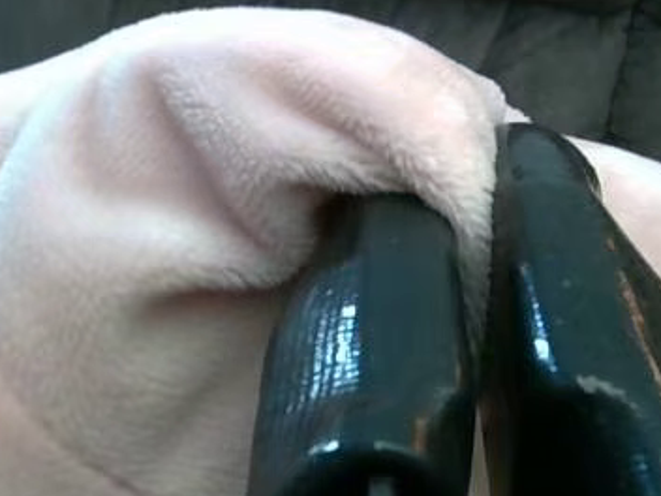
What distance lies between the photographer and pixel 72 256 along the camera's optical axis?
7.9cm

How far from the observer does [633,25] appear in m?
0.53

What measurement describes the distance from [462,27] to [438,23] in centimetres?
1.8

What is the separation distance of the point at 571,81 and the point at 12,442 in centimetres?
52.0

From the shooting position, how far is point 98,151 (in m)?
0.08

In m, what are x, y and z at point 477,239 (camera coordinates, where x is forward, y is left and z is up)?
(0.069, -0.013, 0.001)

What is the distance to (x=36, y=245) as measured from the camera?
0.08 metres

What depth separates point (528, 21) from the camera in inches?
20.68

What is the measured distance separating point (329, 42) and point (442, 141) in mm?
16

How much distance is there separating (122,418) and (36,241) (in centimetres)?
2.1

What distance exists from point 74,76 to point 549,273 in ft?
0.19

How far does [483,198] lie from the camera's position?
2.79 inches

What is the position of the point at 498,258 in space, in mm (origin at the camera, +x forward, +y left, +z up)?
(67, -15, -1)

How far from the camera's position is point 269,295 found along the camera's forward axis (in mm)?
78

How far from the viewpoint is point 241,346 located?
7.9cm

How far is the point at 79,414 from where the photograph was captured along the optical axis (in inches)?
3.16

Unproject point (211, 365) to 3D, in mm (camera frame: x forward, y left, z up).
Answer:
(79, 12, -12)

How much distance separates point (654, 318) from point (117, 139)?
0.06 m
